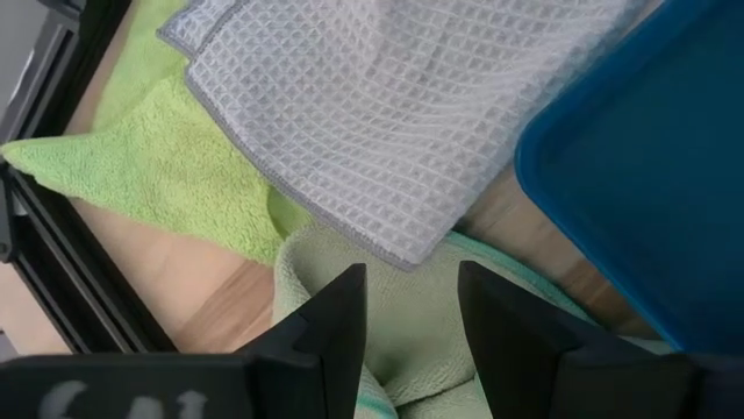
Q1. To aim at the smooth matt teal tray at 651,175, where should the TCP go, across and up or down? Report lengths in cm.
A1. right: 11.6, up: 1.3

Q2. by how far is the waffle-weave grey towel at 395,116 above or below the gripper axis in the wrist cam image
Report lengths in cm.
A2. up: 3.6

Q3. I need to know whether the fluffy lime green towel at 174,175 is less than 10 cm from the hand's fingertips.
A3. Nope.

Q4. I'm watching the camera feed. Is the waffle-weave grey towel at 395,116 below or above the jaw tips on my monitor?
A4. Above.

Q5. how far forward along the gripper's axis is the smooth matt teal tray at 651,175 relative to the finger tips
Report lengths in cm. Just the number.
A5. 7.1

